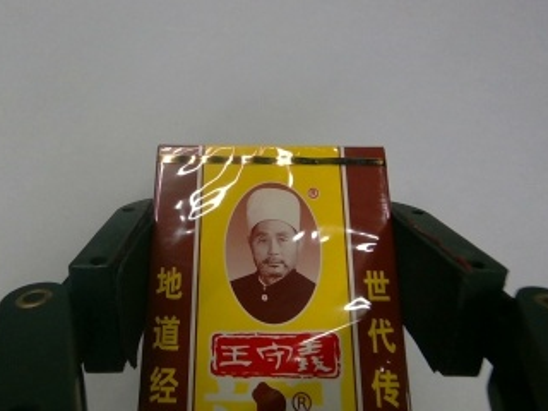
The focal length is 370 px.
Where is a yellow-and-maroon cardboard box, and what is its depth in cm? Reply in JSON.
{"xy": [274, 327], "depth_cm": 7.8}
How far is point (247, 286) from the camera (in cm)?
8.1
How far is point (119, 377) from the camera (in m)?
0.11
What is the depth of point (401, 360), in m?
0.07
